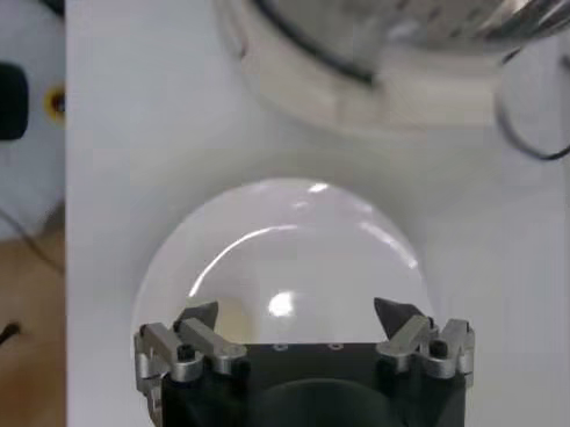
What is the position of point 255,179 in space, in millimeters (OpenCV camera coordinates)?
(-31, -36, 410)

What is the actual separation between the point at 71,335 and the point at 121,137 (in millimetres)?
200

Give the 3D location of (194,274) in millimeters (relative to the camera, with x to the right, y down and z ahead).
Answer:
(-91, 61, 385)

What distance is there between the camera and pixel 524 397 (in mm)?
458

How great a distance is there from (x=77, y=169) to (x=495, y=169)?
1.529 feet

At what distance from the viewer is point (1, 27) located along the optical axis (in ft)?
2.770

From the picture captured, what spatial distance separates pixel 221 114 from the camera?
40.7cm

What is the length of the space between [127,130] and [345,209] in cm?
23.8

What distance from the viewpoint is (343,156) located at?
42.9 cm

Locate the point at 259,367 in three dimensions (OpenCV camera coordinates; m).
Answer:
(-0.010, 0.060, 0.150)

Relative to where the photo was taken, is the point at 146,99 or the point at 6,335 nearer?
the point at 146,99

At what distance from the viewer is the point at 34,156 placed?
32.45 inches

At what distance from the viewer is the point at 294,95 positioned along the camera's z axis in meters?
0.364

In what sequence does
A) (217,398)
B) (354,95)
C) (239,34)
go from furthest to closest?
(239,34) > (354,95) > (217,398)

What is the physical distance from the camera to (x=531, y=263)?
466mm

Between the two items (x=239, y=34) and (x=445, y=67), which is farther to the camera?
(x=239, y=34)

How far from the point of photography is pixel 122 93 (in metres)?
0.389

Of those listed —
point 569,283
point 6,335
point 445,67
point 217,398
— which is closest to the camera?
point 217,398

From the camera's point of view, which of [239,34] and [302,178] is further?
[302,178]

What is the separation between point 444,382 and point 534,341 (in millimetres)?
413

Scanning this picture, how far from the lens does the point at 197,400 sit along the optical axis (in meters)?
0.130

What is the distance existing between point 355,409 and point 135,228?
1.044 ft

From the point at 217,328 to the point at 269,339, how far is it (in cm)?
5.6
